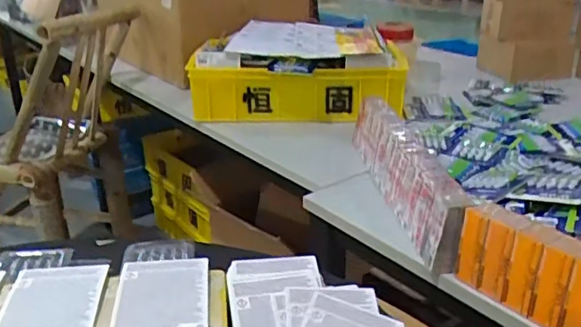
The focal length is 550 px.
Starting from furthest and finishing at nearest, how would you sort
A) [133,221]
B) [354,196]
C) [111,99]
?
[133,221] > [111,99] > [354,196]

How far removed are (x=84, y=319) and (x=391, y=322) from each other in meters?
0.368

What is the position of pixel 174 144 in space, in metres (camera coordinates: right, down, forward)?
(-0.453, -0.075, 2.157)

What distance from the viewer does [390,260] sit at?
2.868 feet

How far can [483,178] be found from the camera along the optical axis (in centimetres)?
101.3

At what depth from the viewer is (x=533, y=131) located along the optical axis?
128.0 cm

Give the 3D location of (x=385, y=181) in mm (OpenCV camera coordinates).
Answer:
(179, 34, 1042)

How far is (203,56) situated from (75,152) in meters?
0.640

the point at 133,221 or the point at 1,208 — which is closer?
the point at 1,208

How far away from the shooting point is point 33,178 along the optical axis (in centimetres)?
158.0

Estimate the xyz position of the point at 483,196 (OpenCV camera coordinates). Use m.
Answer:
(0.324, 0.055, 0.925)

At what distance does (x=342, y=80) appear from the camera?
52.35 inches

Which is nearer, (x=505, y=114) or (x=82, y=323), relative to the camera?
(x=82, y=323)

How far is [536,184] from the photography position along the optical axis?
960 mm

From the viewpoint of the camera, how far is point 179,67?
1.796 meters

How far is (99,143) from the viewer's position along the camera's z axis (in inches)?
75.75

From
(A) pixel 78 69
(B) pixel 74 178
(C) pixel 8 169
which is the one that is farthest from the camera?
(B) pixel 74 178

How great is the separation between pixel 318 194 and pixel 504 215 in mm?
374

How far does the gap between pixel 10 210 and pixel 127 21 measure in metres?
0.704

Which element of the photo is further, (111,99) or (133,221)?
(133,221)

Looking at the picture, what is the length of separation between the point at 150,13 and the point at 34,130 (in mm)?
609

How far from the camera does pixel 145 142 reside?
7.343 ft

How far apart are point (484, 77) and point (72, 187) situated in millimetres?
2017
